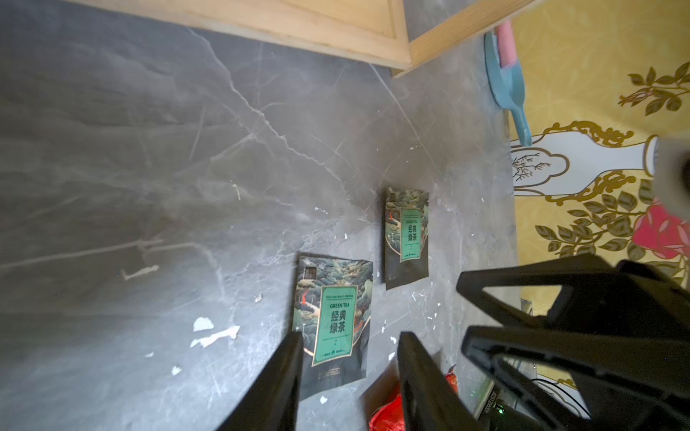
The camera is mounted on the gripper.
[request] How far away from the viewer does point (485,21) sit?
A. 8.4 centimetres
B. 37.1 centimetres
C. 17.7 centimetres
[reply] C.
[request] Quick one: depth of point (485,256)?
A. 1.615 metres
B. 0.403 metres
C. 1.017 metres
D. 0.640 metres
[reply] B.
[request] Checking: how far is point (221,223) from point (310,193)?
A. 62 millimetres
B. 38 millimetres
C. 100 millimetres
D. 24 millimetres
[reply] A.
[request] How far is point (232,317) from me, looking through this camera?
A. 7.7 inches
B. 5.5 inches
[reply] B.
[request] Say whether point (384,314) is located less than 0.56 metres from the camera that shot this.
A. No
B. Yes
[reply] B.
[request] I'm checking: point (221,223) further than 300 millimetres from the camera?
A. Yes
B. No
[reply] B.
